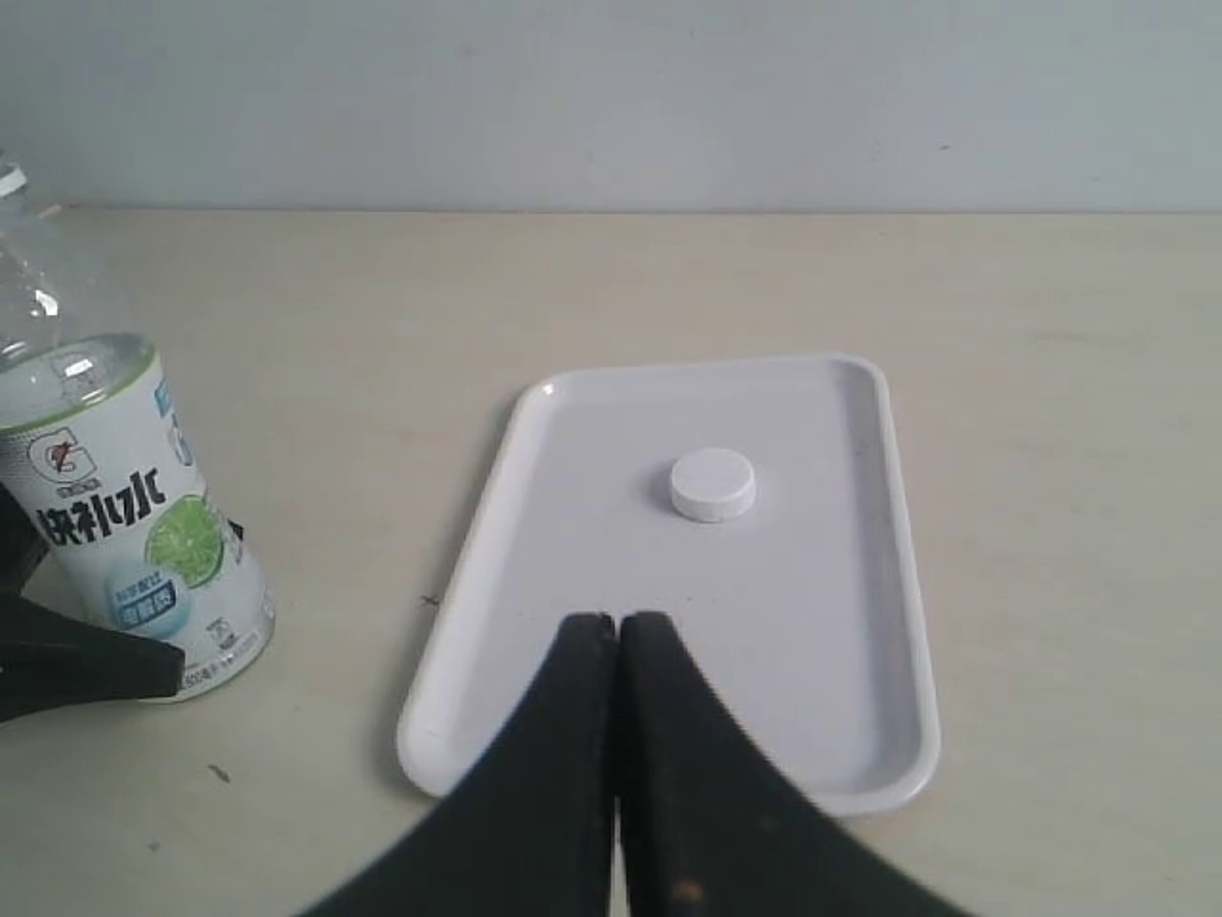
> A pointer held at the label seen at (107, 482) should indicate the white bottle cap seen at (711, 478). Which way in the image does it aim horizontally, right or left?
right
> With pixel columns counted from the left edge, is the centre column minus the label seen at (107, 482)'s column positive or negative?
positive
